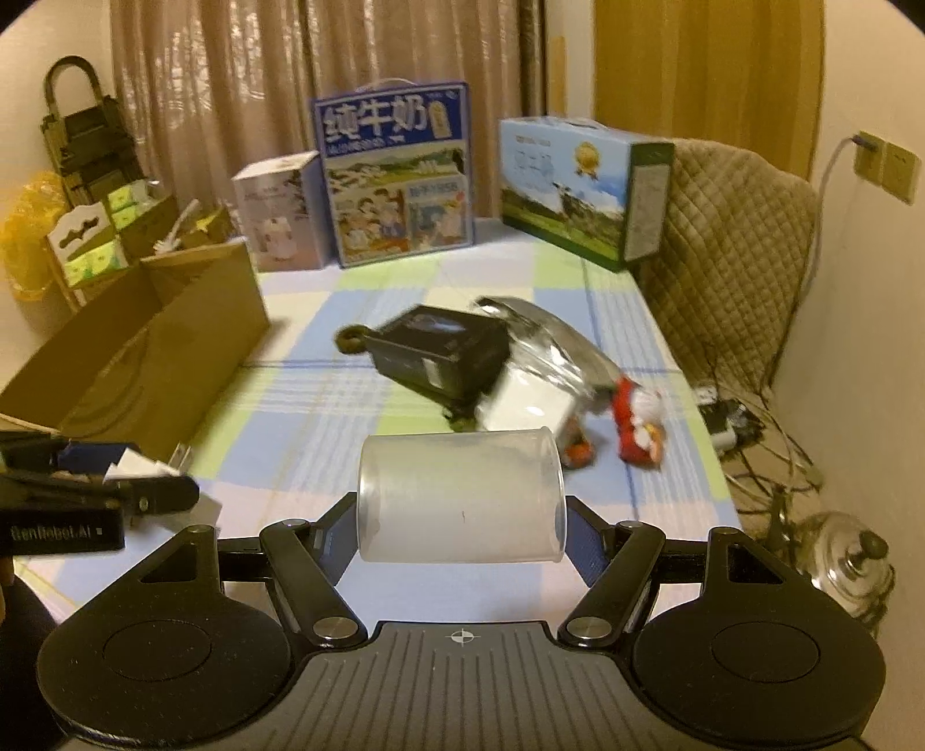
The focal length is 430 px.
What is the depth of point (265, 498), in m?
0.341
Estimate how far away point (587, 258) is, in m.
0.639
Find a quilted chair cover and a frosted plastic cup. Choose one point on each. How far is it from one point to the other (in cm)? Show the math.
Quilted chair cover: pixel (721, 285), depth ≈ 74.8 cm
Frosted plastic cup: pixel (444, 496), depth ≈ 12.8 cm
Difference in the image plane ≈ 59.4 cm
Depth difference = 74.8 - 12.8 = 62.0 cm
Straight-line distance = sqrt(difference in the image plane^2 + depth difference^2) = sqrt(59.4^2 + 62.0^2) = 85.9 cm
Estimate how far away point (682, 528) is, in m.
0.296
